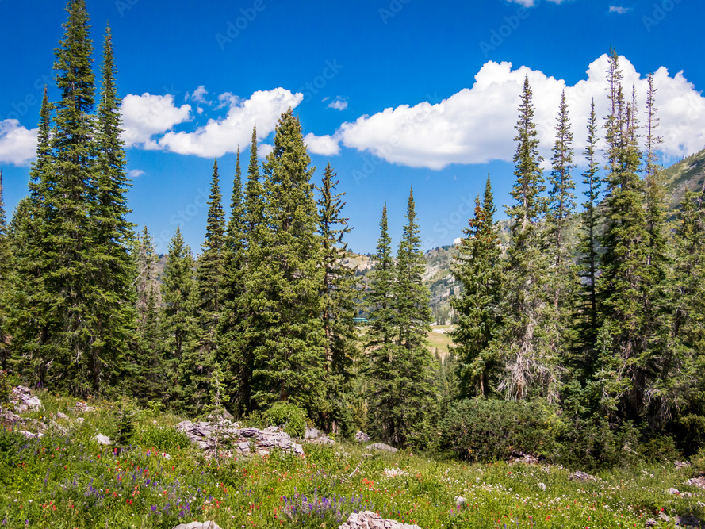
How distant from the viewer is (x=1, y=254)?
37.9 meters

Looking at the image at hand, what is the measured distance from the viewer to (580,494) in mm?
12139

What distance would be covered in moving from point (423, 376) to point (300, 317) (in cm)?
1241

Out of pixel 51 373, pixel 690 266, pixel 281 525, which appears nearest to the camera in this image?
pixel 281 525

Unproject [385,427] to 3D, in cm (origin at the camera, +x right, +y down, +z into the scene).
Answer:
(256, 1290, 3022)

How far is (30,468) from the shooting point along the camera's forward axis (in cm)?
670

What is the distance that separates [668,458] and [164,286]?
138 feet

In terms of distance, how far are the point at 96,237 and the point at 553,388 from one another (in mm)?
26607

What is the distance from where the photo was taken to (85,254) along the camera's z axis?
1836 centimetres

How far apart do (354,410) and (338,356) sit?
9.74 metres

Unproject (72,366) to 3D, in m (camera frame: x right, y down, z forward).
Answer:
(-13.67, 4.96, 18.19)

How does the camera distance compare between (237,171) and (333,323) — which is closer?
(333,323)

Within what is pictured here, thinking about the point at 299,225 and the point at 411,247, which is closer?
the point at 299,225

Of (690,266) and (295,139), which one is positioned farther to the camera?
(690,266)

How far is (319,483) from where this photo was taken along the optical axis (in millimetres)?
8731

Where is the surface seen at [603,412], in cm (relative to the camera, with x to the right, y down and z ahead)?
(1505, 888, 2327)

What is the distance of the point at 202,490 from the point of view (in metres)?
7.50

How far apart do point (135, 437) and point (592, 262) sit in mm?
29243

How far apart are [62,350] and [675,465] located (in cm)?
3114

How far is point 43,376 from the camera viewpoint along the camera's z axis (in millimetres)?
17719

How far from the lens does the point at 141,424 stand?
1135 centimetres

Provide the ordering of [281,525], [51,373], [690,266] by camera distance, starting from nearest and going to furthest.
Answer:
[281,525], [51,373], [690,266]

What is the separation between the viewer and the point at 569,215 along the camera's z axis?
2839cm
